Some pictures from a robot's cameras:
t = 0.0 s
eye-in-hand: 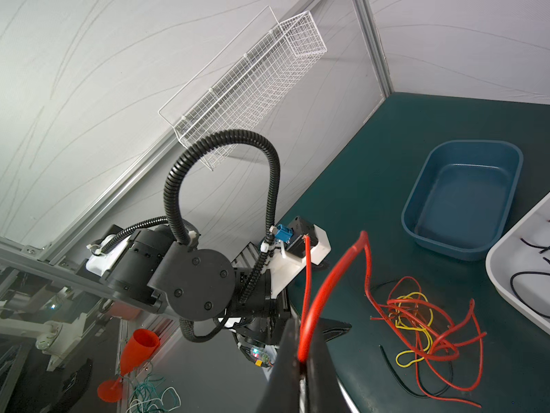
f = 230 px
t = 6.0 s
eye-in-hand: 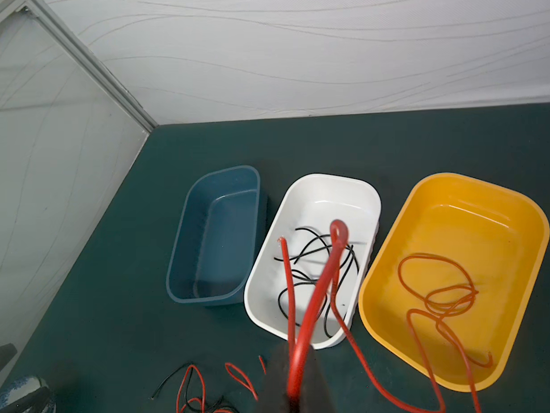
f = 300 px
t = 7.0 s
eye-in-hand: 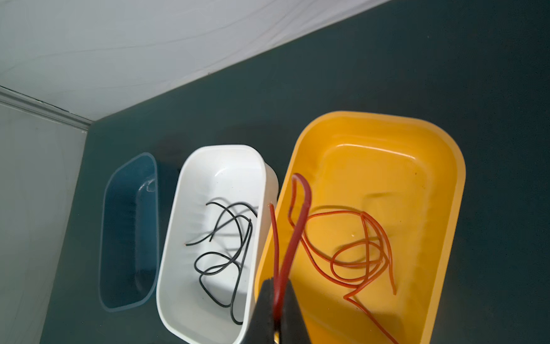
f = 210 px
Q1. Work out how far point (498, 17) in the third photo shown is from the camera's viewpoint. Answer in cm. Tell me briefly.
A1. About 24.6 cm.

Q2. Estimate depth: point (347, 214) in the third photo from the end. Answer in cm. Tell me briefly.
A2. 63.4 cm.

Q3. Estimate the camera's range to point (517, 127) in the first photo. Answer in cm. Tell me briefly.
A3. Roughly 46.5 cm.

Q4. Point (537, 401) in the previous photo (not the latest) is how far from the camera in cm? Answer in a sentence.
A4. Point (537, 401) in the previous photo (not the latest) sits about 32.4 cm away.

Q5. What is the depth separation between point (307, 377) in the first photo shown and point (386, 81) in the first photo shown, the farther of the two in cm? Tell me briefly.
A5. Something like 71.3 cm.

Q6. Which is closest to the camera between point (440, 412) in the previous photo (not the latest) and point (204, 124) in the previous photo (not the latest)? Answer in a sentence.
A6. Point (440, 412) in the previous photo (not the latest) is the nearer one.

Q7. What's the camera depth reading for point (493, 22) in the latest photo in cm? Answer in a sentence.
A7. The depth is 24.6 cm.

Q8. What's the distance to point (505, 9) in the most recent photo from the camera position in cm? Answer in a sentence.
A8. The depth is 24.3 cm.

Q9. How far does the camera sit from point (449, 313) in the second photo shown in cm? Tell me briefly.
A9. 39.1 cm.

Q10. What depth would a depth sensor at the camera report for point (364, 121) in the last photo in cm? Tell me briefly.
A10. 23.3 cm.

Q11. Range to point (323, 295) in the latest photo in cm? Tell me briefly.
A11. Looks like 26.5 cm.

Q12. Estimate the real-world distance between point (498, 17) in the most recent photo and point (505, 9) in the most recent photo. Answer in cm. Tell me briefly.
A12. About 0.9 cm.

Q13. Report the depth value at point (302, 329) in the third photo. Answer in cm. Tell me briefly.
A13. 6.9 cm or so.

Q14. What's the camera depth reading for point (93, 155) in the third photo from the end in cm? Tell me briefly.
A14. Somewhere near 54.9 cm.

